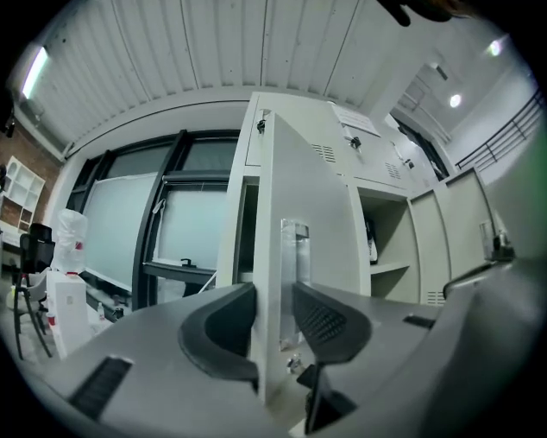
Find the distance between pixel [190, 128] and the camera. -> 49.5 inches
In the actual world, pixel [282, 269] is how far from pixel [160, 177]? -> 58.9 inches
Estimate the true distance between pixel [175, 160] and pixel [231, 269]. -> 62.6 inches
